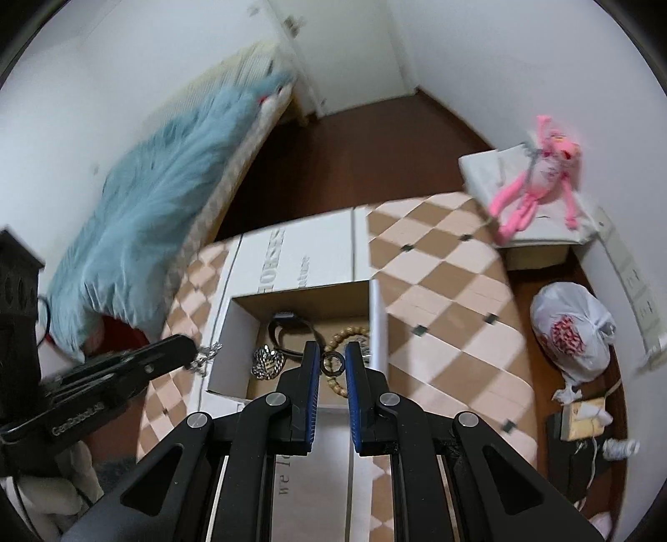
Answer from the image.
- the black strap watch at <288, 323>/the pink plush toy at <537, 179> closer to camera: The black strap watch
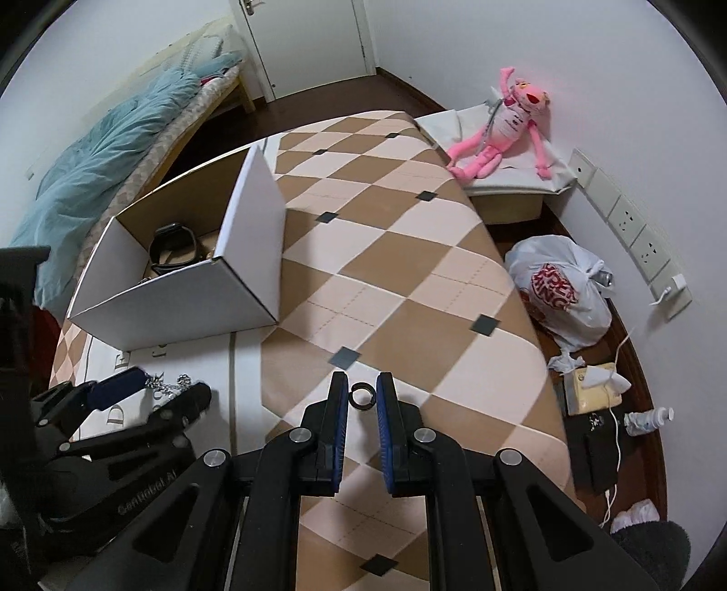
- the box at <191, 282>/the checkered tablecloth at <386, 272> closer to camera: The box
